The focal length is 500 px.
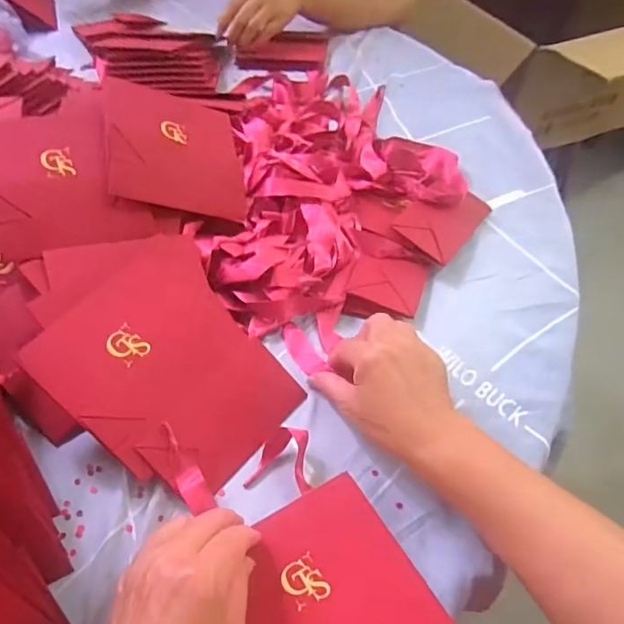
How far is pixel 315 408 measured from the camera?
16.74 inches

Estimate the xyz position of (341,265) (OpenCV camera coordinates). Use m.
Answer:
(0.027, -0.042, 0.519)

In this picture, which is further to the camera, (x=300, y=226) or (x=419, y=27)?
(x=419, y=27)

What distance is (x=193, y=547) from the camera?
272 millimetres

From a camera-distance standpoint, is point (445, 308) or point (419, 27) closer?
point (445, 308)

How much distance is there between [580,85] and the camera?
4.078 ft

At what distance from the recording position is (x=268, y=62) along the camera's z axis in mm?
886

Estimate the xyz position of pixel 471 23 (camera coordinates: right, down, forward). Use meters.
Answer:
(0.330, -0.601, 1.224)

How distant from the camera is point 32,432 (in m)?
0.396

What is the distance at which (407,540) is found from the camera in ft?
1.148

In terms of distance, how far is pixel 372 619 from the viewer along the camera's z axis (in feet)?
0.973

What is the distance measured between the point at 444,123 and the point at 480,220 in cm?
22.0

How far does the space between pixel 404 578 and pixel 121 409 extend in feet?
0.766

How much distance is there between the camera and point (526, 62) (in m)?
1.205

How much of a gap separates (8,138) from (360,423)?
42.2cm

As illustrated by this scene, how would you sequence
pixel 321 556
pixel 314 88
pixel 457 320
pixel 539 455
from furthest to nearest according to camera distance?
pixel 314 88 → pixel 457 320 → pixel 539 455 → pixel 321 556

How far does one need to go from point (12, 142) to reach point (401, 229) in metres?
0.388

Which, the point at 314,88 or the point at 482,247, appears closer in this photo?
the point at 482,247

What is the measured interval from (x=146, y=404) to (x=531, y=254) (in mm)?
439

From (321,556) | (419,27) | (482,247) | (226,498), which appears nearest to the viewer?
(321,556)

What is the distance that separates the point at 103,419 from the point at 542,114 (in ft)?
4.184

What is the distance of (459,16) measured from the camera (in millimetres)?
1228

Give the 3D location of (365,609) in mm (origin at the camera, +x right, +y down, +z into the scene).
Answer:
(35, 192, 301)
